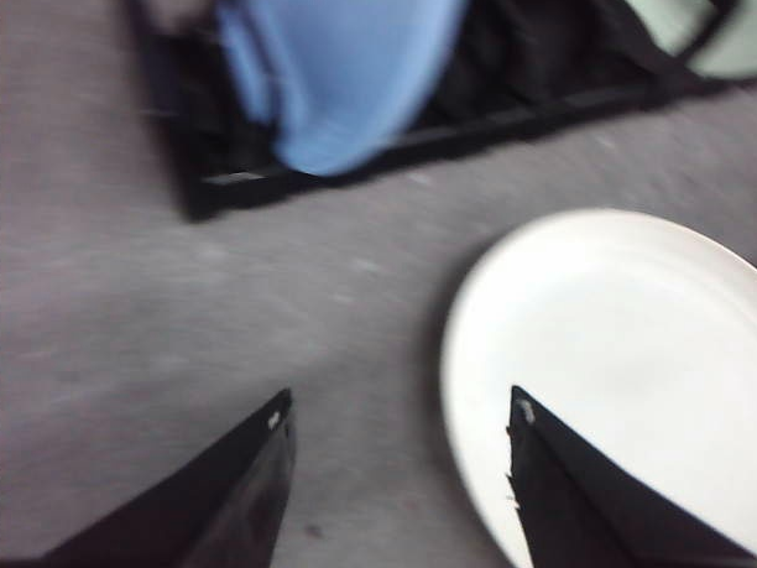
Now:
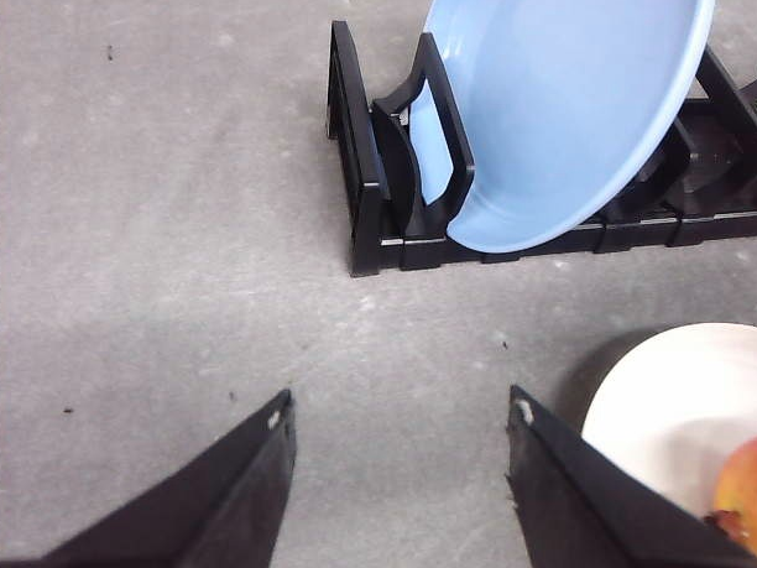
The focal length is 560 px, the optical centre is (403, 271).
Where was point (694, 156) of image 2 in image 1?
[532, 39]
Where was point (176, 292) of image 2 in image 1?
out of view
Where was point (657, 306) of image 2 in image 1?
[519, 203]
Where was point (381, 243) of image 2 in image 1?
[211, 182]
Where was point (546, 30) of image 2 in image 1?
out of view
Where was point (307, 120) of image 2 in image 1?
[113, 53]
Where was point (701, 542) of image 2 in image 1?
on the gripper
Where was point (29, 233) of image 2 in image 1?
out of view
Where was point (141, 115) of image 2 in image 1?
out of view
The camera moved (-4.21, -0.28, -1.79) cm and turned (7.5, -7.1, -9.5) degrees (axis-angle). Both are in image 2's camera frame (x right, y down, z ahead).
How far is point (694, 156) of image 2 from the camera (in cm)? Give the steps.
Same point in image 1: (532, 39)
Lens distortion: small
Without the rotation = (532, 39) rotated by (-7.5, 7.1, 9.5) degrees = (631, 143)
Disparity in x = 631 - 694 = -63 px
Pixels from centre = 631 - 403 = 228 px
Depth = (focal length * move right - pixels from centre * move ahead) / disparity = (560 * (-4.21) - 228 * (-1.79)) / (-63) = (-2357.6 - (-408.12)) / (-63) = -1949.48 / (-63) = 30.9 cm
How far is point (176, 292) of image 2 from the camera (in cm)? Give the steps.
Same point in image 1: out of view, so can't triangulate
Estimated depth ≈ 30.1 cm
